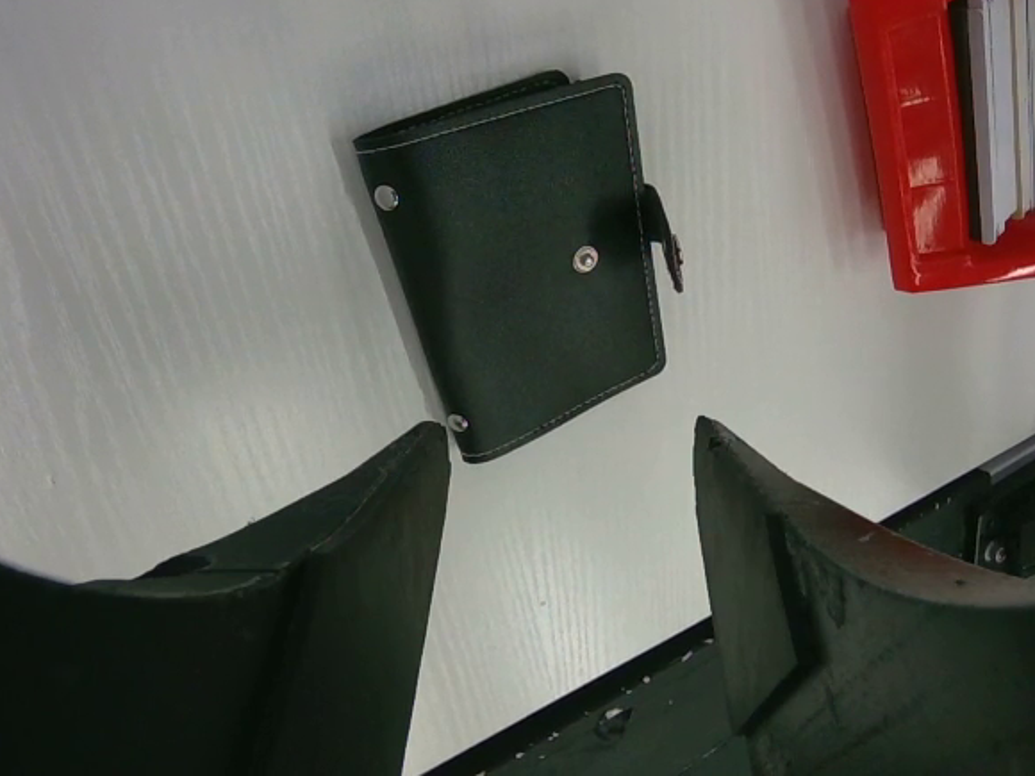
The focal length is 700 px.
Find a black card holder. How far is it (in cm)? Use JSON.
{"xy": [521, 218], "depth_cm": 20.3}
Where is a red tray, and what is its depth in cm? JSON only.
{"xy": [902, 25], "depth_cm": 22.9}
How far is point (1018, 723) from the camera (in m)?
0.04
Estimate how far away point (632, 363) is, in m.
0.24
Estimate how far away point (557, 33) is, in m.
0.21
